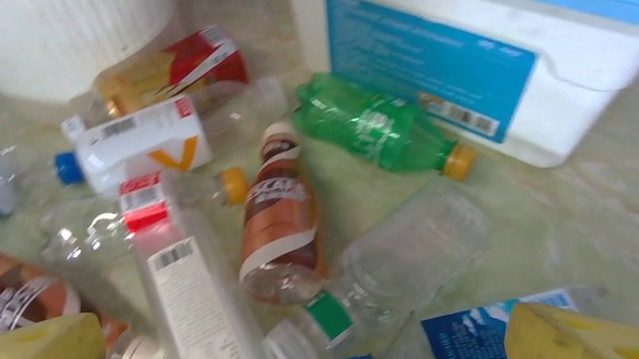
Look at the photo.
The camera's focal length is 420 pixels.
Seen from the camera, would moving leftward make the gripper's sideways miss of the green bottle at pixel (385,130) worse?
Options: yes | no
yes
In standard pixel coordinates, does the green bottle at pixel (385,130) have a smaller x-coordinate than the brown bottle at pixel (282,270)?
Options: yes | no
no
In pixel coordinates with the origin at the top-left and y increasing downward, which has the larger y value: the green bottle at pixel (385,130) or the brown bottle at pixel (282,270)?
Options: the brown bottle | the green bottle
the brown bottle
